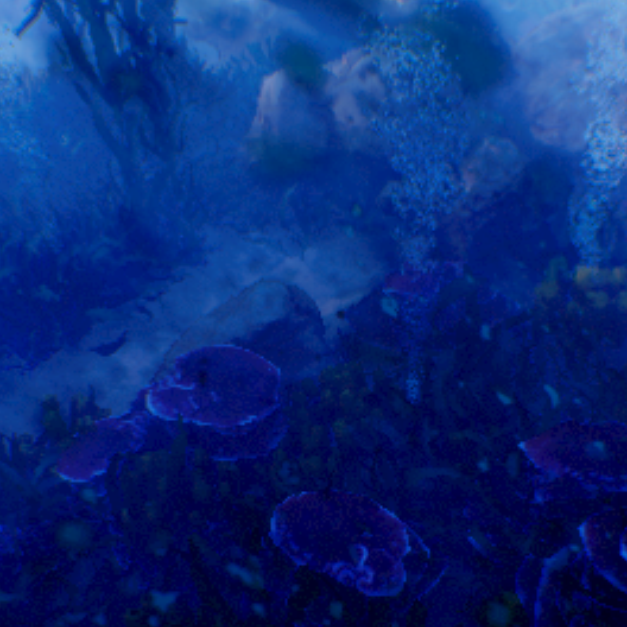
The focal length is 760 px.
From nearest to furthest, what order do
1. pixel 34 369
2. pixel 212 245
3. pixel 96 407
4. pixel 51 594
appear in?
pixel 51 594
pixel 96 407
pixel 34 369
pixel 212 245

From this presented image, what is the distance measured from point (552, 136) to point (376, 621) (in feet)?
30.0

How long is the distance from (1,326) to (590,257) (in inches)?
266

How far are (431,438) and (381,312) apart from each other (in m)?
3.01

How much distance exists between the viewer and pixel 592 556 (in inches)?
154

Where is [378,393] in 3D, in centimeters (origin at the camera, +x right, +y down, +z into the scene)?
(64, 80, 726)

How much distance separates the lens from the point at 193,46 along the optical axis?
25916mm

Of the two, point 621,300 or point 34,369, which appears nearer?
point 621,300

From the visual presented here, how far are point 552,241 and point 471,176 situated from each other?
1.30 metres

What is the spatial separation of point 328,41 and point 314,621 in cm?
1555

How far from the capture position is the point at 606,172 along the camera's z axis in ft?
36.3

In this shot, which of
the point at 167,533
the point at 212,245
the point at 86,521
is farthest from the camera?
the point at 212,245

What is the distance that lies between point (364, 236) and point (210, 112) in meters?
5.27

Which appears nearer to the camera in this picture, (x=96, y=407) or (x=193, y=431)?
(x=193, y=431)

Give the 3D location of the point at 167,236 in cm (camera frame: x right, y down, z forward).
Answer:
(-203, -99, 1113)

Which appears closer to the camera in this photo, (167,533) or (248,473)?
(167,533)

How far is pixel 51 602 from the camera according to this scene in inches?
230

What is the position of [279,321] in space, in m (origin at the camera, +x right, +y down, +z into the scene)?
(-0.36, 0.14, 8.33)

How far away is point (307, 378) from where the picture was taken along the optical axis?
7436 millimetres

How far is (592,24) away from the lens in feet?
41.2

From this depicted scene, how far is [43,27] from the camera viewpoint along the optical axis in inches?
1004

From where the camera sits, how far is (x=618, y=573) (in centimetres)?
376

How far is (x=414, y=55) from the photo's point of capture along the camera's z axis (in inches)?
455
